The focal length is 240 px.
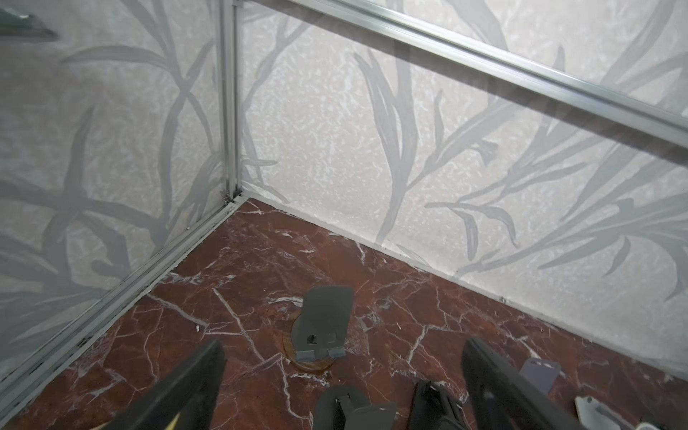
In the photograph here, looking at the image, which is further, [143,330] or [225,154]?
[225,154]

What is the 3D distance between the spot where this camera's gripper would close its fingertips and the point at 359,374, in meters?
0.318

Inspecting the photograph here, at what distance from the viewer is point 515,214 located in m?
0.483

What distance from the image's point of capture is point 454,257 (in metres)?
0.569

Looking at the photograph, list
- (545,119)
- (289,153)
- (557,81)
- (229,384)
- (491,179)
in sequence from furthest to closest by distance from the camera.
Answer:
(289,153)
(491,179)
(545,119)
(557,81)
(229,384)

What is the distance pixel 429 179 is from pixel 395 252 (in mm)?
194

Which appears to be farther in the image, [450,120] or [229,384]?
[450,120]

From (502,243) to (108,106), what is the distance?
27.75 inches

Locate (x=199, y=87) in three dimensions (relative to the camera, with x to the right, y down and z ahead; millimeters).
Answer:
(-256, -211, 430)

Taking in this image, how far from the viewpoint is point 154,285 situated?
37.6 centimetres

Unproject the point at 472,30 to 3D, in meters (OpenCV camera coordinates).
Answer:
(0.192, -0.254, 0.357)

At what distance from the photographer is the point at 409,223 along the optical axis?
555 millimetres

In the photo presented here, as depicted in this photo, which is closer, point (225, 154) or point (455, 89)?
point (455, 89)

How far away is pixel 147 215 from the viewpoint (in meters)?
0.420

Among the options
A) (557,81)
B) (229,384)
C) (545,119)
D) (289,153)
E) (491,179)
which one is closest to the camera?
(229,384)

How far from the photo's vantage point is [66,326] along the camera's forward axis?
1.139ft

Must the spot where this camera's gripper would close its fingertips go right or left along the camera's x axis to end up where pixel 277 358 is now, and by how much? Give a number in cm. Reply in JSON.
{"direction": "left", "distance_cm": 9.3}

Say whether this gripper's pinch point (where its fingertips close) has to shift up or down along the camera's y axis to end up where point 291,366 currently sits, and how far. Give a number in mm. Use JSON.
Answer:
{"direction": "down", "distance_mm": 153}

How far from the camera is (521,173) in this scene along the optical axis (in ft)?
1.452

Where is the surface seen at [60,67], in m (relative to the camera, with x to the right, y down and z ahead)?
(-0.299, -0.145, 0.255)

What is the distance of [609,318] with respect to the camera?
54.2 centimetres

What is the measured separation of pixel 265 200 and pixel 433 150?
0.405 metres

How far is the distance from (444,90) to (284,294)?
16.77 inches

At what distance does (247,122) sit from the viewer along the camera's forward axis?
528 mm

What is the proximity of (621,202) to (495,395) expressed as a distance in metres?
0.568

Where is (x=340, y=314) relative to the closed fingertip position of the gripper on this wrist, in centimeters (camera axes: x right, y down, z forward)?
(-0.2, 7.5, 22.9)

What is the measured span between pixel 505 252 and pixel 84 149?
733 millimetres
